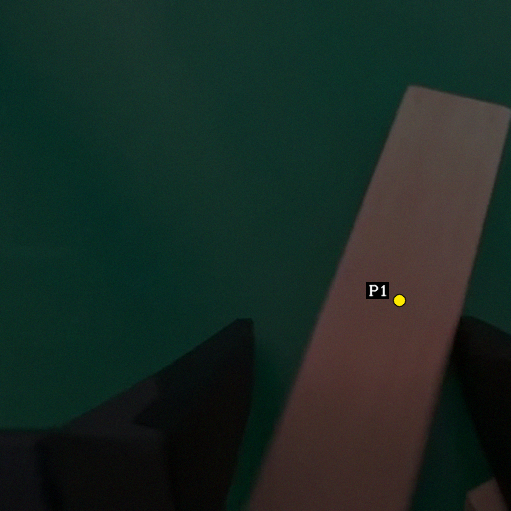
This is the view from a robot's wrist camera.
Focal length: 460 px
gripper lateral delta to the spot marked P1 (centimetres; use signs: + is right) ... 0.7
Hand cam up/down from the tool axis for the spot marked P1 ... up
